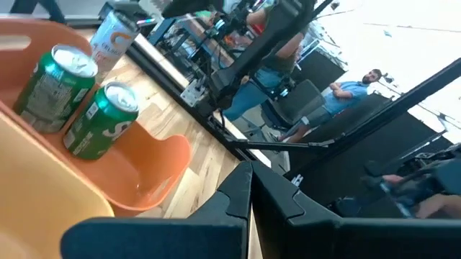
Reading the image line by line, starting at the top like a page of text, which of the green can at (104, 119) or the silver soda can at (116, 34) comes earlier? The silver soda can
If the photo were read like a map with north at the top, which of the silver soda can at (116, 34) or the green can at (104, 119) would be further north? The silver soda can
